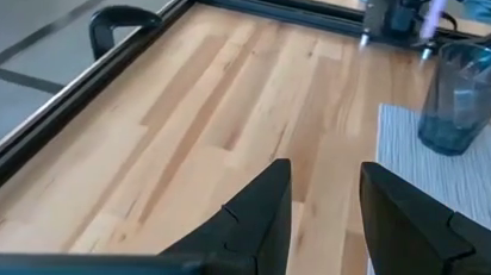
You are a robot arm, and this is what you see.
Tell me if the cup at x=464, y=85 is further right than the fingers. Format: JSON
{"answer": true}

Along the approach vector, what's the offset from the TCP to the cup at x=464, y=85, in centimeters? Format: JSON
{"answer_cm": 29.7}

